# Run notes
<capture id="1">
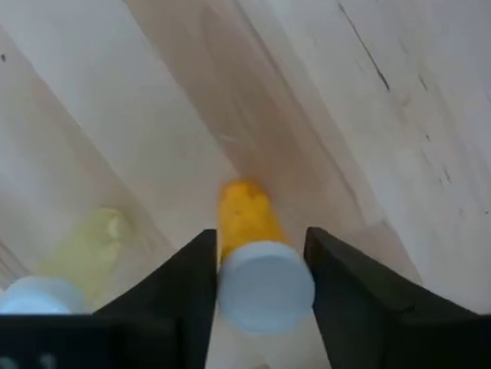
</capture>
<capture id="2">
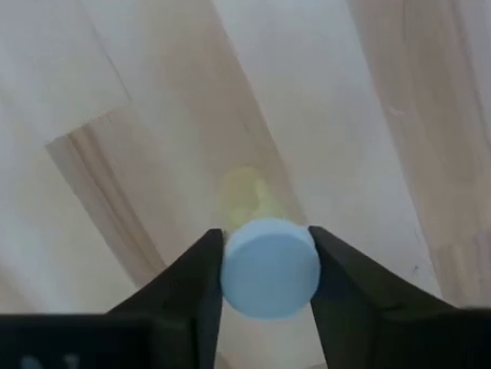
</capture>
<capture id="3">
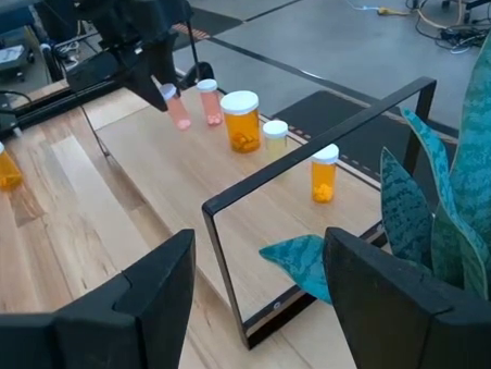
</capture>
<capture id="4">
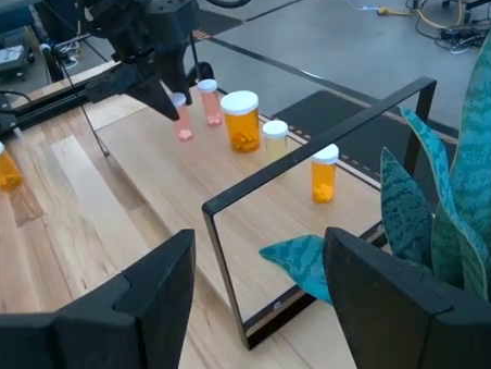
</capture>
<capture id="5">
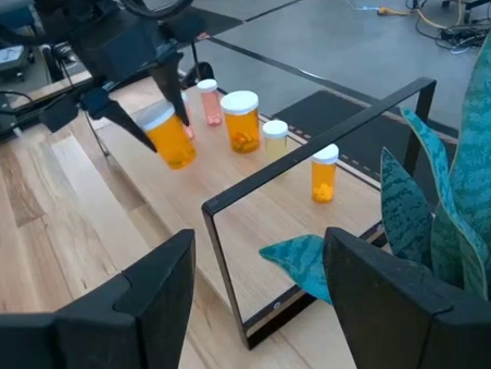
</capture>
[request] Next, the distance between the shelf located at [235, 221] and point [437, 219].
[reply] They're about 207 mm apart.
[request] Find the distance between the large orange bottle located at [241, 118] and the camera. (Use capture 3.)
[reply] Approximately 413 mm.
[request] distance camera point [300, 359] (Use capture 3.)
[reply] Around 303 mm.
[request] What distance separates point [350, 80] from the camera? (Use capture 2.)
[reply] It's about 135 mm away.
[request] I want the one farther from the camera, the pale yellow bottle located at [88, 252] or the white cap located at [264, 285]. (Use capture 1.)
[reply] The pale yellow bottle is further.
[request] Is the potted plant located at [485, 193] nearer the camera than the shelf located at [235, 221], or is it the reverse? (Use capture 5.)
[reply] The potted plant, it seems.
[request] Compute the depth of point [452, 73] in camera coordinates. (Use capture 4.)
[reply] 2321 mm from the camera.
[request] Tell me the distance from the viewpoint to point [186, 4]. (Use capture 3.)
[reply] It's 385 mm away.
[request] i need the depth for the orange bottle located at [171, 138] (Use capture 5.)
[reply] Depth: 376 mm.
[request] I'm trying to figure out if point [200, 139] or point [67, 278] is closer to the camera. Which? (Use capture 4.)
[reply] Point [67, 278] is nearer.
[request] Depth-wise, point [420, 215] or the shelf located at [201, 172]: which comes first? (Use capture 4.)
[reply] Point [420, 215] is closest.
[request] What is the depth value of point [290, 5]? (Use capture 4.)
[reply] Estimated at 3804 mm.
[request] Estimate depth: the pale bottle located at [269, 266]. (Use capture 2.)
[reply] Somewhere near 86 mm.
